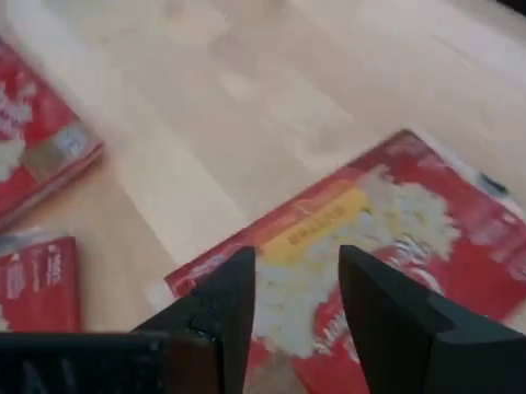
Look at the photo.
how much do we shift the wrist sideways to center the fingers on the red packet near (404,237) right 5.8 centimetres
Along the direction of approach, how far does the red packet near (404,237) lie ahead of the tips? around 5.8 centimetres
